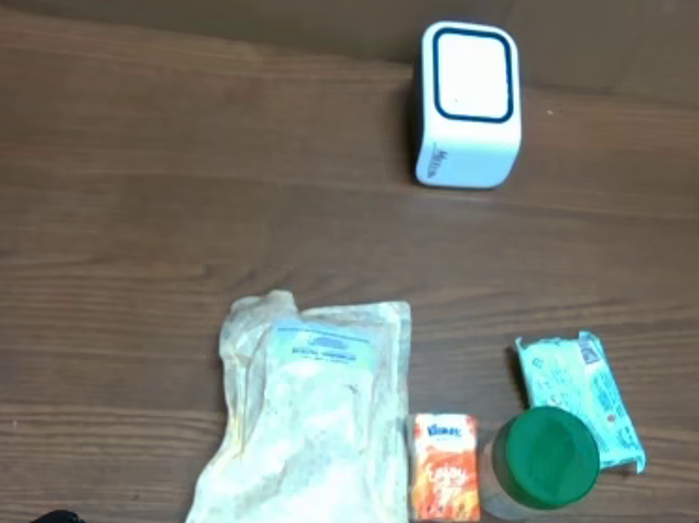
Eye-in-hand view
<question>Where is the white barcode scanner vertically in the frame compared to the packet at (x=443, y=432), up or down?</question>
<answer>Up.</answer>
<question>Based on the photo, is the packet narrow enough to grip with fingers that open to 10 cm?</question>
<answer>Yes.</answer>
